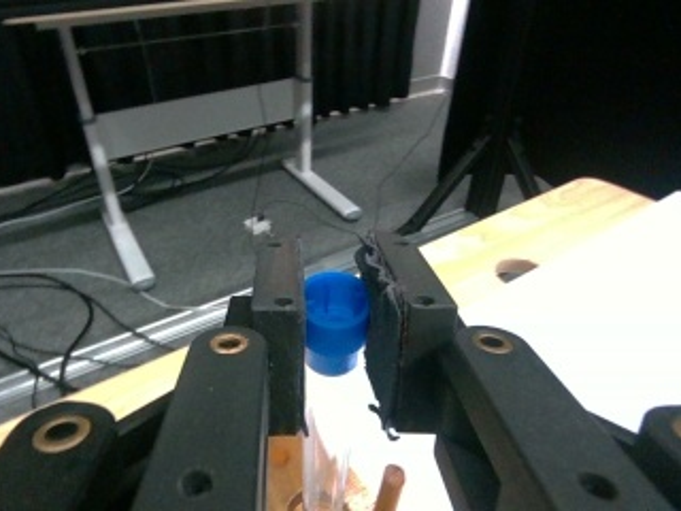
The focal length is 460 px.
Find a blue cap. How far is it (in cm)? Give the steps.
Pixel: (339, 333)
Opposite edges: (337, 271), (337, 375)
Apparent size = 375 - 271 = 104 px
True size: about 2.2 cm
Depth = focal length * true size / apparent size = 460 * 2.2 / 104 = 9.7 cm
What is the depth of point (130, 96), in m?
1.68
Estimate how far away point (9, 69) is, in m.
1.62
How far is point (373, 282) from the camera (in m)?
0.09
